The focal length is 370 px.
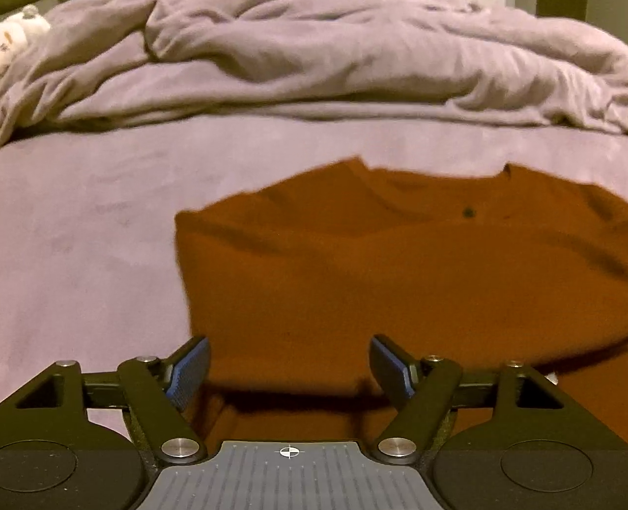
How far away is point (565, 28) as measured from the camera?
20.21 inches

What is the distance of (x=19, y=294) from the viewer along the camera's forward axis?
0.234 metres

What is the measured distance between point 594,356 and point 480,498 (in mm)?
219

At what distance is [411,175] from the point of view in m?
0.338

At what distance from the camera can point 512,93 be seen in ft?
1.508

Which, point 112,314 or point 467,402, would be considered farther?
point 112,314

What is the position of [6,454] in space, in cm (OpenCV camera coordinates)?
(-5.7, 3.8, 4.3)

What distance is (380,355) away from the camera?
0.412ft

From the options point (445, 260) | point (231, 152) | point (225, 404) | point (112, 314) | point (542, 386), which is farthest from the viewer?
point (231, 152)

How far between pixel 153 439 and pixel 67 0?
2350mm

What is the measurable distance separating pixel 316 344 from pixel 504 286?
0.141 m

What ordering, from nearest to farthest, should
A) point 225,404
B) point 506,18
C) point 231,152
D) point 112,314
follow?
point 225,404 < point 112,314 < point 231,152 < point 506,18

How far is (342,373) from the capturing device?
0.178m

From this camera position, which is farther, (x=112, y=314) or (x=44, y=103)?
(x=44, y=103)

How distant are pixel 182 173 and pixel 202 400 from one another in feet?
0.860

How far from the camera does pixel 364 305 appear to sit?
22.4cm

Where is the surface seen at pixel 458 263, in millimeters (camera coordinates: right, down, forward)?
(106, 6, 253)

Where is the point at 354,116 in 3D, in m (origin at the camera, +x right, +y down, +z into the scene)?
(0.055, -0.184, 0.463)

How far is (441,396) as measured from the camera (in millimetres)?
82

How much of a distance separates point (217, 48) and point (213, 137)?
0.164 meters

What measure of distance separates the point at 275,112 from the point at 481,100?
0.976ft

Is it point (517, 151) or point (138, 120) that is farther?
point (138, 120)

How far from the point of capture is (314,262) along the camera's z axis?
9.95 inches
